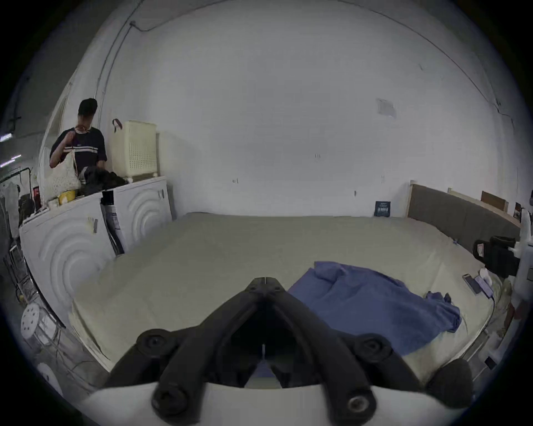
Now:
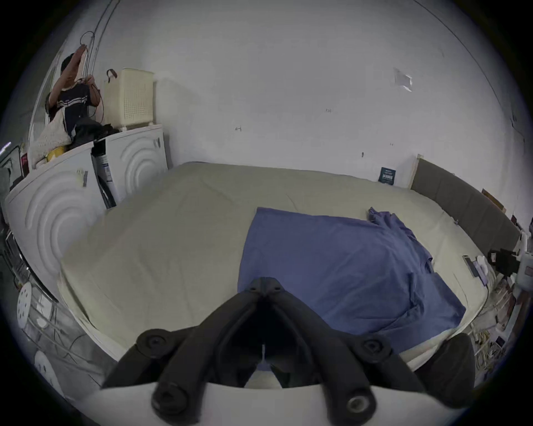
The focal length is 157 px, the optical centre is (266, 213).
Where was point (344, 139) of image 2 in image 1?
[335, 181]
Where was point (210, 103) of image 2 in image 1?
[208, 157]
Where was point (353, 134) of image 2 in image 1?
[344, 174]
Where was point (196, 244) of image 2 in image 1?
[195, 297]
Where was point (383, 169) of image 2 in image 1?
[378, 203]
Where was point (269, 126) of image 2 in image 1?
[263, 177]
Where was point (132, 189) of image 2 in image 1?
[139, 237]
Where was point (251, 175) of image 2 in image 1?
[248, 227]
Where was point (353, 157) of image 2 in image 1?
[346, 197]
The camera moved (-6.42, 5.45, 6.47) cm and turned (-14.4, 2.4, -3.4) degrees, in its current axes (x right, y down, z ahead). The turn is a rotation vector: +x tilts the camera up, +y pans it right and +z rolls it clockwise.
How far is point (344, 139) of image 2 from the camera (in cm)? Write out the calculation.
Same point in image 1: (335, 181)
Lens distortion: too large to triangulate
Estimated depth ≈ 100.3 cm
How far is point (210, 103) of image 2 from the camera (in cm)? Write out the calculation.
Same point in image 1: (208, 157)
Lens distortion: too large to triangulate
Estimated depth ≈ 93.7 cm
